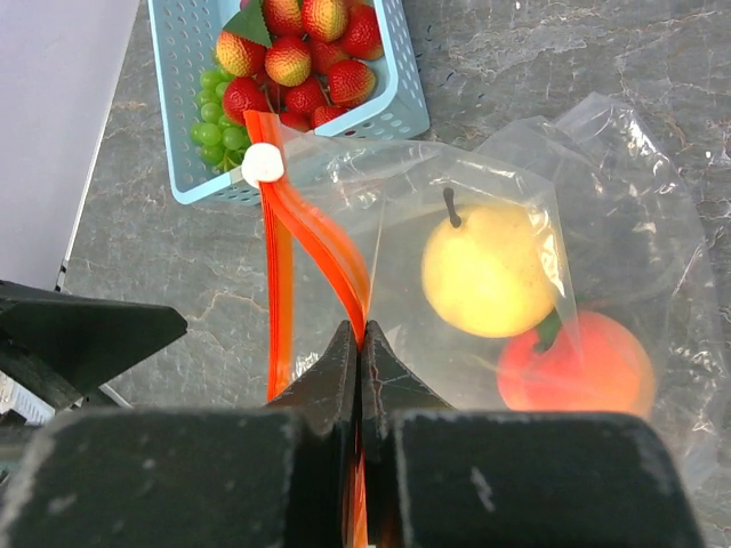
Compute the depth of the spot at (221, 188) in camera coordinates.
I'd estimate 338 millimeters.
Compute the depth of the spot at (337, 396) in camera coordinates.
I'd estimate 84 millimeters.
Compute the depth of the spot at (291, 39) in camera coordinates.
I'd estimate 340 millimeters.
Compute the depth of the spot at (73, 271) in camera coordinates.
I'd estimate 577 millimeters.
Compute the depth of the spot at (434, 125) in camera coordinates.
I'd estimate 345 millimeters.
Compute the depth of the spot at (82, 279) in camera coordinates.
I'd estimate 565 millimeters.
